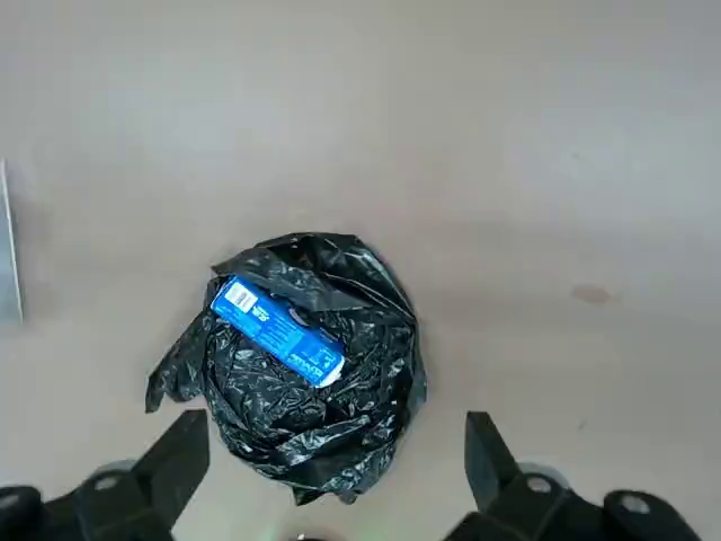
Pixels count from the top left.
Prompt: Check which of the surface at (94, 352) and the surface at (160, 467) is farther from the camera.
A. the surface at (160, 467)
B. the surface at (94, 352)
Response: B

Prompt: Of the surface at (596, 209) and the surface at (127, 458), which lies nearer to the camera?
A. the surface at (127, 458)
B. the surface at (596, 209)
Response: B

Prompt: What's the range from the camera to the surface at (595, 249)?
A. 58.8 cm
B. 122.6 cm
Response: A

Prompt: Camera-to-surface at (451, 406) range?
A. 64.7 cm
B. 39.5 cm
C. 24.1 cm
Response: A

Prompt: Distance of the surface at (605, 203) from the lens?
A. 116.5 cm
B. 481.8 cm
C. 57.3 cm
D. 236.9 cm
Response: C

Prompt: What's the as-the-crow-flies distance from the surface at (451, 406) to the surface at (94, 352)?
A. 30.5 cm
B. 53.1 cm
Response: B

